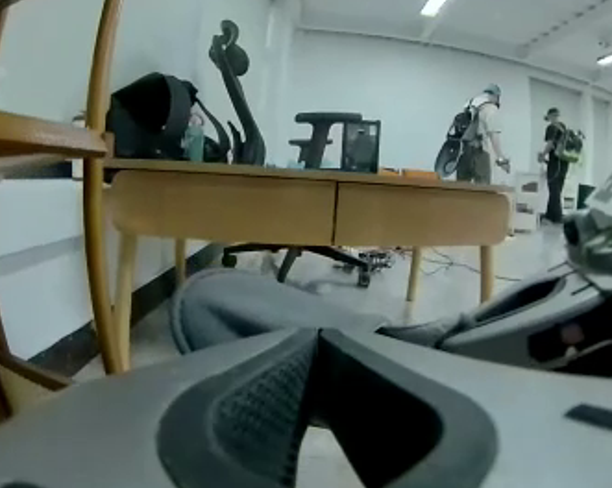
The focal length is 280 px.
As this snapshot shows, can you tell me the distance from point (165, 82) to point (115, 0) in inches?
26.06

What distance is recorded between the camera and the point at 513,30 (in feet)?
8.930

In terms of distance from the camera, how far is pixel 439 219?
0.525 m

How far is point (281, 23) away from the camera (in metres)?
2.583

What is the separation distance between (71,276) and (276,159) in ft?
9.036

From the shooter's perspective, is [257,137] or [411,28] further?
[411,28]

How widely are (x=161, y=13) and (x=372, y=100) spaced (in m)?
3.299

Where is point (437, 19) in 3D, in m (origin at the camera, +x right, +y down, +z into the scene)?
(1.830, -2.995, 2.806)

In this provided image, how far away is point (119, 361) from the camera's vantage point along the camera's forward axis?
0.900 ft

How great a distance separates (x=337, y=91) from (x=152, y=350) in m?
3.838

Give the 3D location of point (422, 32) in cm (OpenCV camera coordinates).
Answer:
(175.7, -306.7, 317.8)

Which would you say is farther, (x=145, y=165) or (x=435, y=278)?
(x=435, y=278)

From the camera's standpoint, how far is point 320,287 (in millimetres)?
1156

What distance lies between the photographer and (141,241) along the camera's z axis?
745 mm

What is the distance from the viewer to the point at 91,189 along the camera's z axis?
0.222 meters

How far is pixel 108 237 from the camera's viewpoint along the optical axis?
590 mm

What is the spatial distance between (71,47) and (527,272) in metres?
2.181

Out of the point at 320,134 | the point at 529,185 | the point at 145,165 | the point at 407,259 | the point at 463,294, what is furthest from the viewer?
the point at 529,185

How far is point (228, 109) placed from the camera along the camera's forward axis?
6.075 ft

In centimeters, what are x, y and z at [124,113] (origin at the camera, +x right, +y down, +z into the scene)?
(-58.2, -39.1, 72.8)

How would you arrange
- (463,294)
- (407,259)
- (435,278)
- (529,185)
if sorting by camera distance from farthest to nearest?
(529,185) → (407,259) → (435,278) → (463,294)

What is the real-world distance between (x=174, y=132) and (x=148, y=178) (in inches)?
13.83

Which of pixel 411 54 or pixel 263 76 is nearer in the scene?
pixel 263 76
